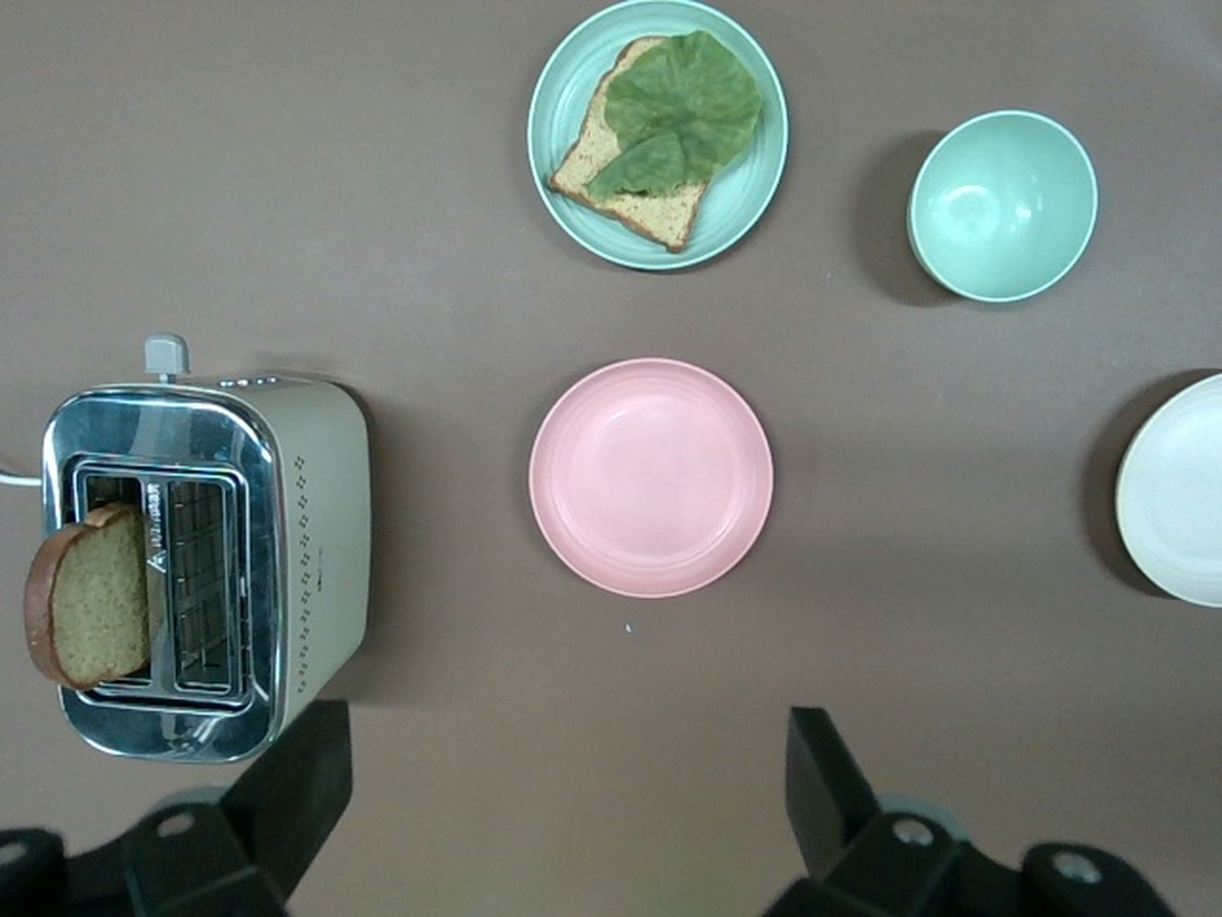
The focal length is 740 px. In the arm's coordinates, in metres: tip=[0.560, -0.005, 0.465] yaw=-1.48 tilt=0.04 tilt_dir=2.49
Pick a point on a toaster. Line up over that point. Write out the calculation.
Toaster: pixel (243, 469)
Where the gripper would land: (620, 474)
Gap right in the picture ~ -0.228 m
Gap up in the picture ~ 0.031 m
Picture right, in the arm's axes = (cos(yaw), sin(yaw)) = (cos(-1.48), sin(-1.48)) = (0.091, -0.996)
Picture up, in the arm's axes = (-sin(yaw), cos(yaw)) = (0.996, 0.091)
Move = gap right * picture right + gap up * picture up = -0.228 * (0.091, -0.996) + 0.031 * (0.996, 0.091) = (0.010, 0.230) m
New position = tip + move = (0.560, -0.005) + (0.010, 0.230) = (0.570, 0.225) m
Distance to move = sqrt(0.010**2 + 0.230**2) = 0.230 m
Lined up already (within 0.02 m)? 0.230 >= 0.02, so no
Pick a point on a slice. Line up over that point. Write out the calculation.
Slice: pixel (86, 600)
Where the gripper would land: (620, 474)
Gap right in the picture ~ -0.318 m
Gap up in the picture ~ -0.044 m
Picture right, in the arm's axes = (cos(yaw), sin(yaw)) = (cos(-1.48), sin(-1.48)) = (0.091, -0.996)
Picture up, in the arm's axes = (-sin(yaw), cos(yaw)) = (0.996, 0.091)
Move = gap right * picture right + gap up * picture up = -0.318 * (0.091, -0.996) + (-0.044) * (0.996, 0.091) = (-0.073, 0.313) m
New position = tip + move = (0.560, -0.005) + (-0.073, 0.313) = (0.487, 0.308) m
Distance to move = sqrt((-0.073)**2 + 0.313**2) = 0.321 m
Lined up already (within 0.02 m)? 0.321 >= 0.02, so no
